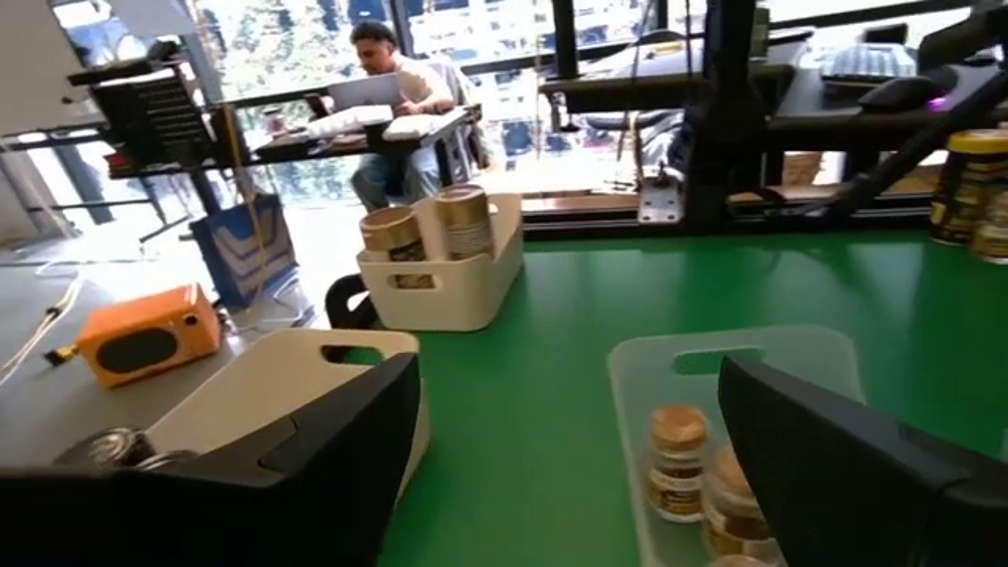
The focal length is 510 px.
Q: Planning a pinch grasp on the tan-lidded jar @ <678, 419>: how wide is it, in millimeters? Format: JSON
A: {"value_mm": 26}
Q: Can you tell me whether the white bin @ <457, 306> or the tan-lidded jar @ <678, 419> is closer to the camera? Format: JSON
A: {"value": "tan-lidded jar"}
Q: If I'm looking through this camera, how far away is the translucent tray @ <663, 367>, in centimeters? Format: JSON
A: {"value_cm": 32.1}
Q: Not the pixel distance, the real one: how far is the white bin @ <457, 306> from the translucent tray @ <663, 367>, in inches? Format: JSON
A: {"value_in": 8.9}
